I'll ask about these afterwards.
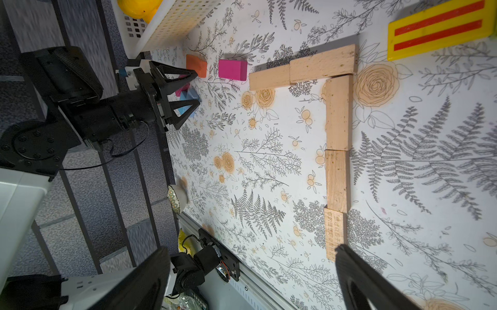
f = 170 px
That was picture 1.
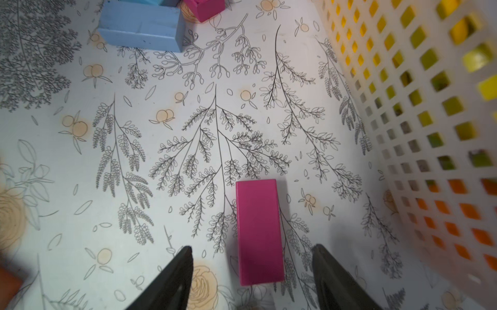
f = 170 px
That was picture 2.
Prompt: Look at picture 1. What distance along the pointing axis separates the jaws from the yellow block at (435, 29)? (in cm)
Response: approximately 10.0 cm

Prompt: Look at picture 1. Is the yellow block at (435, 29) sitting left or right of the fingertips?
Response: right

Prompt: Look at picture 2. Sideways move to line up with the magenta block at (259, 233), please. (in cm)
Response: 0.5 cm to the right

